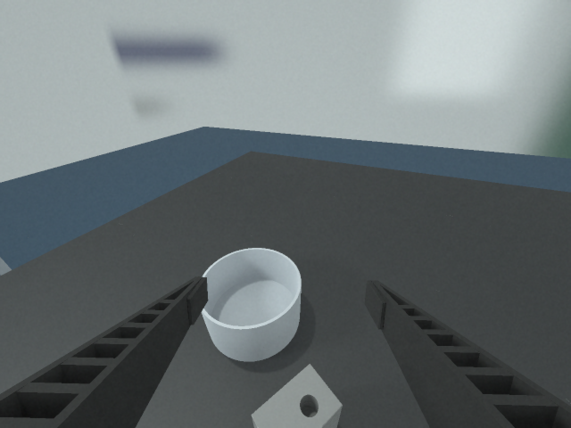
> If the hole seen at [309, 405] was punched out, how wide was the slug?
roughly 1.5 cm
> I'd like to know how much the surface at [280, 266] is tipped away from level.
roughly 89°
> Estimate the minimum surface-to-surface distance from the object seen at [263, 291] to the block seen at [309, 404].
roughly 5.6 cm
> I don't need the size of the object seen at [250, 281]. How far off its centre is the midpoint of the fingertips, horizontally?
roughly 14.1 cm
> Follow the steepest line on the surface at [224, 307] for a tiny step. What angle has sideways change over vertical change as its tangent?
roughly 90°
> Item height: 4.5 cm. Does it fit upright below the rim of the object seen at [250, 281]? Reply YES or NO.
YES
